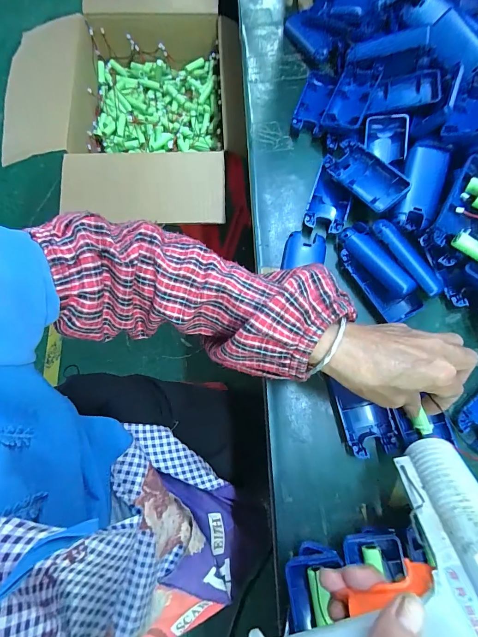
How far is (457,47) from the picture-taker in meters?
0.335

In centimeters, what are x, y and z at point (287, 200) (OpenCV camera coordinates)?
(5.4, -13.1, 35.4)

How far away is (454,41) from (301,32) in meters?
0.172

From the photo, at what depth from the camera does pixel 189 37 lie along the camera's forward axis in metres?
0.624

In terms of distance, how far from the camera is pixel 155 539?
34.0 centimetres

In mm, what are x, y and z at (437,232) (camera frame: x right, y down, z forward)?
(187, -81, 299)

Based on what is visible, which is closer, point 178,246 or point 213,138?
point 178,246

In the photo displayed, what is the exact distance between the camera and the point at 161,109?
0.680 meters

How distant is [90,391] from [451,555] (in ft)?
1.233

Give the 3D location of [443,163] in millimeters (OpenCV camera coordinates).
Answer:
(209, -158, 324)

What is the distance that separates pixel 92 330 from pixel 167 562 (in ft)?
0.951

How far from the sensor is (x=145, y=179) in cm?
60.1

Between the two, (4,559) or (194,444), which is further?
(194,444)

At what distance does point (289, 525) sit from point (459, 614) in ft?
0.435

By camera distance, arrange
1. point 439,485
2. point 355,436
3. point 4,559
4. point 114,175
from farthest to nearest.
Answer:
1. point 114,175
2. point 355,436
3. point 439,485
4. point 4,559

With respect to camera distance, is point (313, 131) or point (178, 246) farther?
point (313, 131)

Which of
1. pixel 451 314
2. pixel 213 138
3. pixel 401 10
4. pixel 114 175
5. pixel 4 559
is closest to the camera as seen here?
pixel 4 559

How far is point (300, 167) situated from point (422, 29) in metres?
0.181

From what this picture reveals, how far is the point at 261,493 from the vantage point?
431mm

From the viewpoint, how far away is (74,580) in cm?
24.2

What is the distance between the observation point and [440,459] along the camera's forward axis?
0.764 ft

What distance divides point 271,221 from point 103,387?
0.292 metres

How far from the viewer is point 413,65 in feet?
1.128
